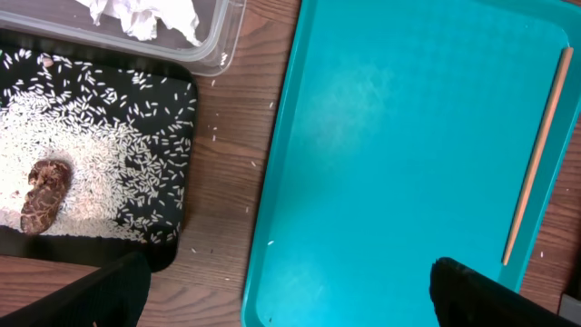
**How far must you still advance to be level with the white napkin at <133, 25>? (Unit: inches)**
7.9 in

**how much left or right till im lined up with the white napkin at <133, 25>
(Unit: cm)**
left 13.1 cm

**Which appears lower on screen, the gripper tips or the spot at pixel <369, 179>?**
the gripper tips

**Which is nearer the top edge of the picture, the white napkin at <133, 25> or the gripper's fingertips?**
the white napkin at <133, 25>

